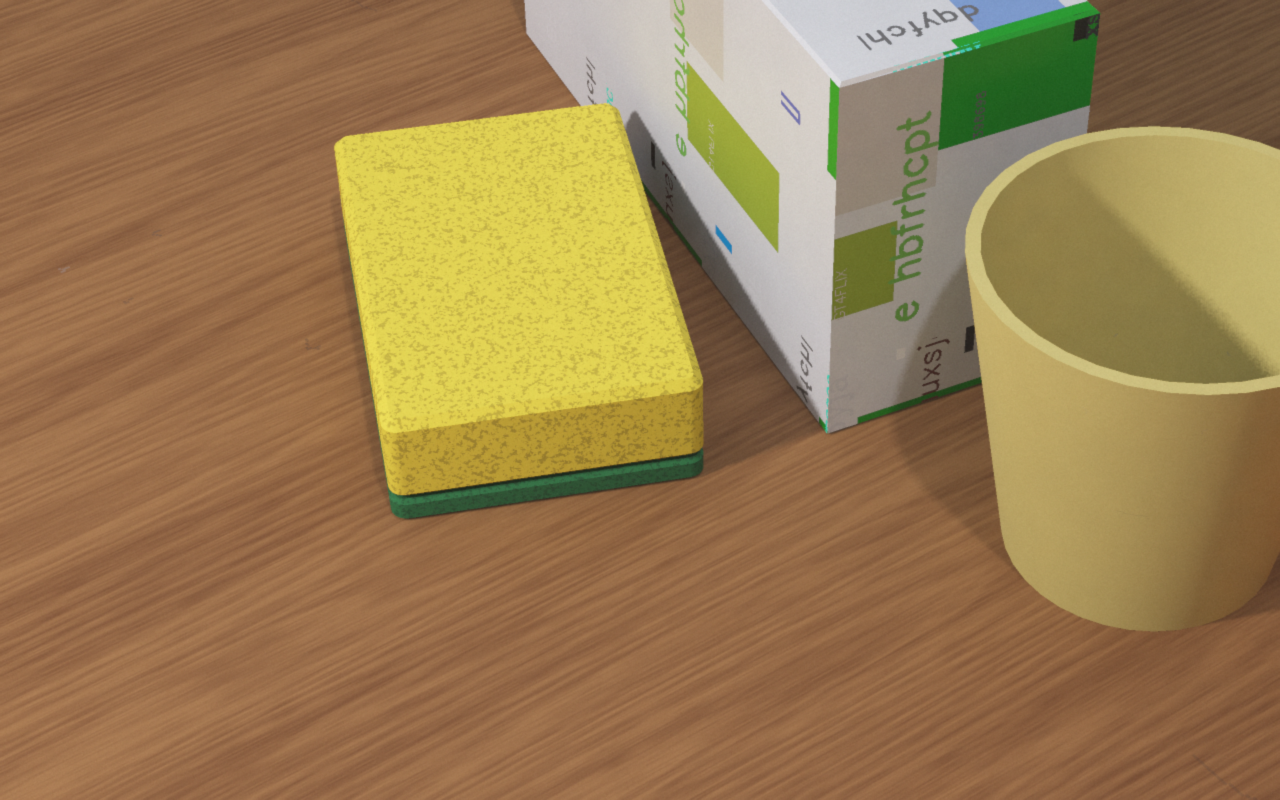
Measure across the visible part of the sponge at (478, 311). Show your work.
Actual span ≈ 6.9 cm
Opposite edges: (361, 329), (672, 284)
Span in the image = sqrt((672 - 361)^2 + (329 - 284)^2) = 314 px
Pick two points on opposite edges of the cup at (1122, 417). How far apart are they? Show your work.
Actual span ≈ 10.2 cm
Opposite edges: (1122, 128), (1122, 628)
Span in the image = 628 - 128 = 500 px
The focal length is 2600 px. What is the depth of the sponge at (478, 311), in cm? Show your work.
Distance from the camera = focal length * actual span / span in the image = 2600 * 6.9 / 314 = 57.1 cm
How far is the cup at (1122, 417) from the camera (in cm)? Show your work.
Distance from the camera = focal length * actual span / span in the image = 2600 * 10.2 / 500 = 53.0 cm
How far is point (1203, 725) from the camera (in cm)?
51.2
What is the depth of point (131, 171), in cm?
65.5
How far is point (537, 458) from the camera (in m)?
0.554
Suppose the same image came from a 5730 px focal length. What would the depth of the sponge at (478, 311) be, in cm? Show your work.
Distance from the camera = focal length * actual span / span in the image = 5730 * 6.9 / 314 = 125.9 cm
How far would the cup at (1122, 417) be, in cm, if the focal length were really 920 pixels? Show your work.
Distance from the camera = focal length * actual span / span in the image = 920 * 10.2 / 500 = 18.8 cm
